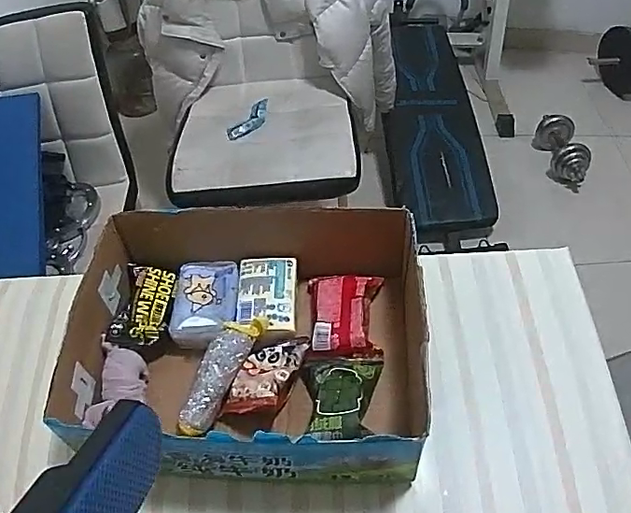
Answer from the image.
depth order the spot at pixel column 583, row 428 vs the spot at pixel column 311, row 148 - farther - The spot at pixel column 311, row 148
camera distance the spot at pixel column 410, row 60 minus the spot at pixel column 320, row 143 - 59 cm
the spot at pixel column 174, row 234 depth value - 63 cm
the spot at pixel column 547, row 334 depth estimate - 61 cm
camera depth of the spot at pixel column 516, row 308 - 64 cm
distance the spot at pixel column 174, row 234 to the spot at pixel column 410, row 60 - 149 cm
